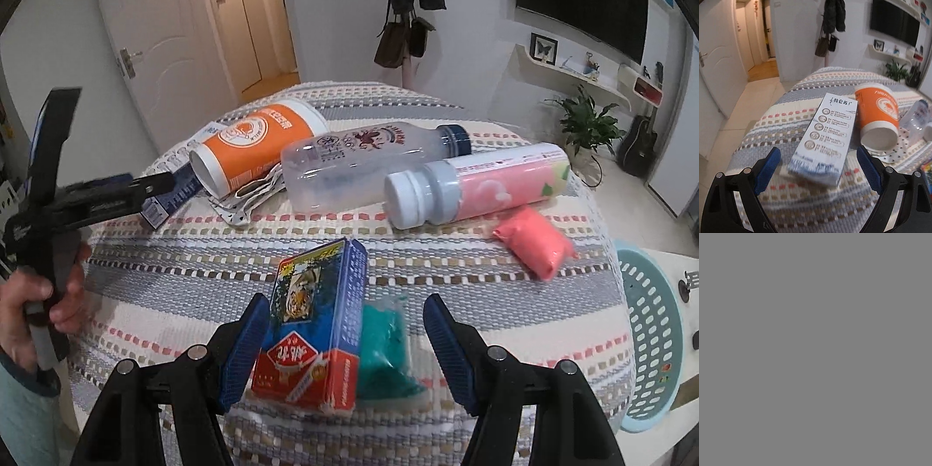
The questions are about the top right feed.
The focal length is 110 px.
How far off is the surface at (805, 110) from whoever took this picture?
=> Roughly 19.0 centimetres from the viewpoint.
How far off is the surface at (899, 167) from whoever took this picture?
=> Roughly 11.8 centimetres from the viewpoint.
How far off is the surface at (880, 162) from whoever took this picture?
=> Roughly 7.6 centimetres from the viewpoint.
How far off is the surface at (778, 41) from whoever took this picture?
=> Roughly 120.2 centimetres from the viewpoint.
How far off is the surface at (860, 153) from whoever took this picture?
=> Roughly 10.2 centimetres from the viewpoint.
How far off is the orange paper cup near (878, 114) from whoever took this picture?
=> Roughly 11.7 centimetres from the viewpoint.
